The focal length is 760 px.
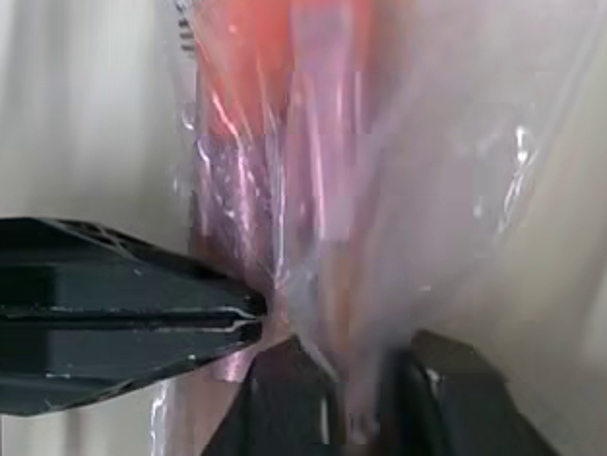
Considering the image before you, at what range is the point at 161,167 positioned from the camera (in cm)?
15.5

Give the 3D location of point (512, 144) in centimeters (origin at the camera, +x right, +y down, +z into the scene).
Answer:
(2.4, -0.9, 8.8)

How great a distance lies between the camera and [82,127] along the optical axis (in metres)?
0.19

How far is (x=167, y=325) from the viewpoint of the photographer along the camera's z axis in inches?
4.38

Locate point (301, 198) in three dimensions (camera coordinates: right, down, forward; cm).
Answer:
(0.0, -0.4, 9.6)

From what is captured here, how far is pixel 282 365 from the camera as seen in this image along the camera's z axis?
0.275 ft

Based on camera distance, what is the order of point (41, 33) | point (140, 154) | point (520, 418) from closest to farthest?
point (520, 418), point (140, 154), point (41, 33)

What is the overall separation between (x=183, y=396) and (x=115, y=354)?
19 mm

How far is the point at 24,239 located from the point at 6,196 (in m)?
0.11

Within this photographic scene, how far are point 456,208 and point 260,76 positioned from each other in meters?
0.03

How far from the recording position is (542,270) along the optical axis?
0.286 feet

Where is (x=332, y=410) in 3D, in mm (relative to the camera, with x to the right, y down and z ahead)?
(3, 19, 77)

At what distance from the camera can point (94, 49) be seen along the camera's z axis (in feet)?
0.60

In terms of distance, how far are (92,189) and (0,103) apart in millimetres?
65

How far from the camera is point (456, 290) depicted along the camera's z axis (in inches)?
3.56

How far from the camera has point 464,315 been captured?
0.297 feet

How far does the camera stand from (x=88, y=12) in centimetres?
18.6

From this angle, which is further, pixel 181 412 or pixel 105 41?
pixel 105 41

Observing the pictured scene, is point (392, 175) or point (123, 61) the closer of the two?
point (392, 175)

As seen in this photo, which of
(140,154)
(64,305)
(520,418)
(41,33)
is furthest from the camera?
(41,33)

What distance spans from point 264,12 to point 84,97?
0.309 feet

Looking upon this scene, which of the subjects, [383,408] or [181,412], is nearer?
[383,408]
